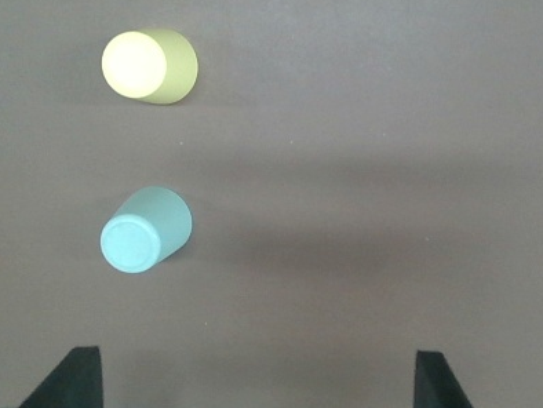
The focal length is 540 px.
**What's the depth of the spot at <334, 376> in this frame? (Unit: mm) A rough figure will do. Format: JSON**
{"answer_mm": 598}

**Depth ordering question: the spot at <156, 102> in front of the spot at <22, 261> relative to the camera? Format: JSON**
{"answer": true}

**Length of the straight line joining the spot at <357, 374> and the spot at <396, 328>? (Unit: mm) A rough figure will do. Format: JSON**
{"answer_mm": 68}

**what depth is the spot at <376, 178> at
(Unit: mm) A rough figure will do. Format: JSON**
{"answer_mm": 543}

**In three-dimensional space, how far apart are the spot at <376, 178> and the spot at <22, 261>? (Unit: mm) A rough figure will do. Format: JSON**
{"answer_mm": 394}

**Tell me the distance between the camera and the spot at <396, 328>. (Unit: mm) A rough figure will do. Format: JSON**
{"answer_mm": 579}

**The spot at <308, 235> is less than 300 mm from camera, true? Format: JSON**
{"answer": false}

